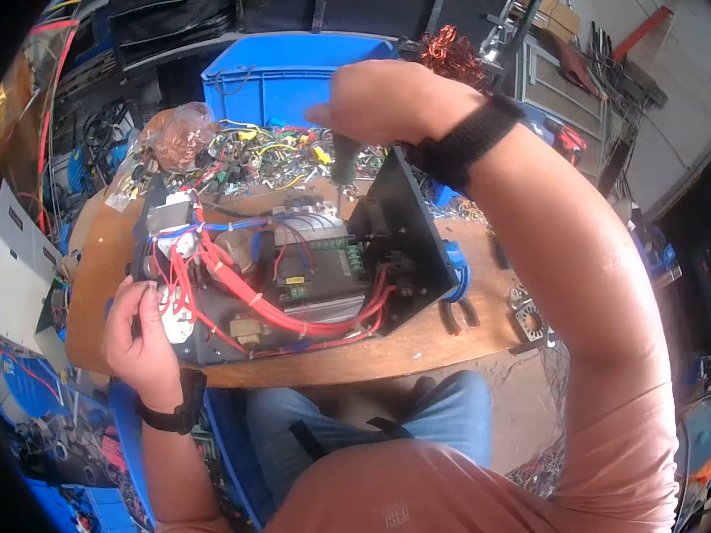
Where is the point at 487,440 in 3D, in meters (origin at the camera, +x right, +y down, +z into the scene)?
(0.288, 0.400, 0.475)

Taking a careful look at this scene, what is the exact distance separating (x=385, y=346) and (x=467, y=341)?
14.9cm

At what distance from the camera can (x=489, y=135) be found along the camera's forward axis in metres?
0.119

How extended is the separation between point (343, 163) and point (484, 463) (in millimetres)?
605

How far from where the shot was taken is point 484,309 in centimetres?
47.1

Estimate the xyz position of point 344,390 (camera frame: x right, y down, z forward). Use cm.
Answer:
(-5.3, 51.6, 106.4)

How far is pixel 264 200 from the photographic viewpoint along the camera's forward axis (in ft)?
1.654

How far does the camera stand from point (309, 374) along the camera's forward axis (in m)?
0.381

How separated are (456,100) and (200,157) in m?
0.582

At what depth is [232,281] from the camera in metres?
0.249

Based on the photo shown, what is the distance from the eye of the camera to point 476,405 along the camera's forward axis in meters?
0.530

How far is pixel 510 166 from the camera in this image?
11.9 cm

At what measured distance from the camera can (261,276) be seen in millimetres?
373

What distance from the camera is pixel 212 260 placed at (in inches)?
9.74

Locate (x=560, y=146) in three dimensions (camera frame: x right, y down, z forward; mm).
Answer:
(706, -424, 690)

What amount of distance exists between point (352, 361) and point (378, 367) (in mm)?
41
